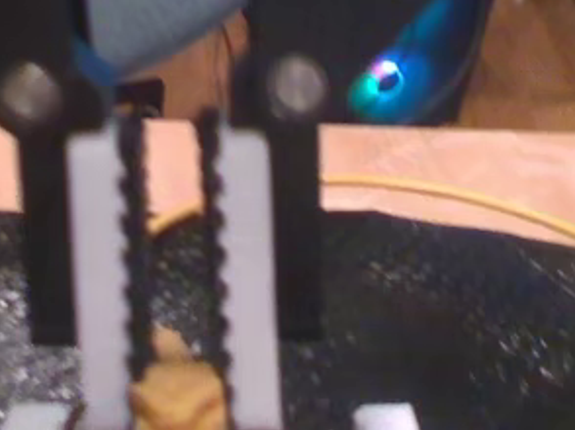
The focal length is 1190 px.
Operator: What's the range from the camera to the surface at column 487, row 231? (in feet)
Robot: 1.9
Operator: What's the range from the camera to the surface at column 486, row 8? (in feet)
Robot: 6.3
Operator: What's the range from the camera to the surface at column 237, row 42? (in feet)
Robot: 7.0
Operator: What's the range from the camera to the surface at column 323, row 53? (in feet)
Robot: 0.5
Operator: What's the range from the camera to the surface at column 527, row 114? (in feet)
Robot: 7.4
